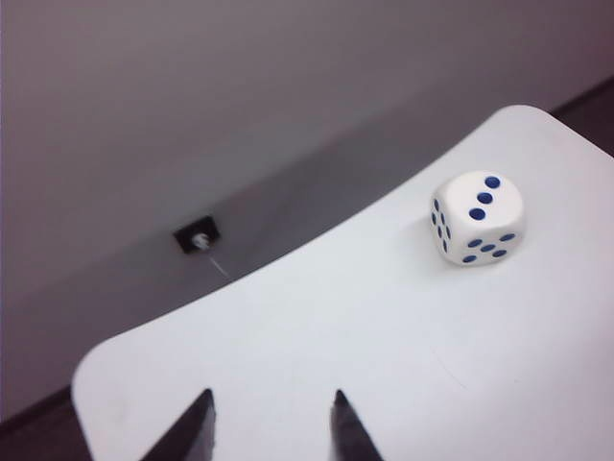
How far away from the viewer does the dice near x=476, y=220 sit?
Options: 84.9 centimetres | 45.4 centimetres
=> 45.4 centimetres
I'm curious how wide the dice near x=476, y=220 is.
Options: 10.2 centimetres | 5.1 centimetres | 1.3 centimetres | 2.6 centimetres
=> 10.2 centimetres
